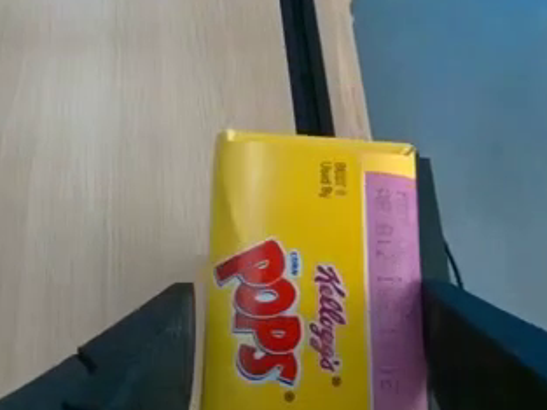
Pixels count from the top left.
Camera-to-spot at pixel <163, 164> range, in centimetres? The depth is 23.5 centimeters.
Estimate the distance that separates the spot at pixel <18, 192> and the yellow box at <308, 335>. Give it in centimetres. Estimated: 16.6 centimeters.
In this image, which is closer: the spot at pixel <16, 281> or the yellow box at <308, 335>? Looks like the yellow box at <308, 335>.
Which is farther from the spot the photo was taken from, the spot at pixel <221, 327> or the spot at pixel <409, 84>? The more distant is the spot at pixel <409, 84>.
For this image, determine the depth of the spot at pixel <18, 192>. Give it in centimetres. That's 22.2 centimeters.
